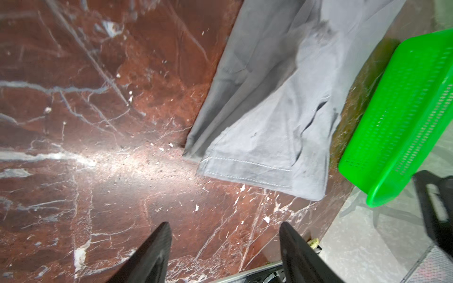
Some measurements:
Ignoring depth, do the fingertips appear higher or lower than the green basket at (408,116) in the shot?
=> Lower.
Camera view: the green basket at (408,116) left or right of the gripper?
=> Right.
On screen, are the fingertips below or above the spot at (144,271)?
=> Above.
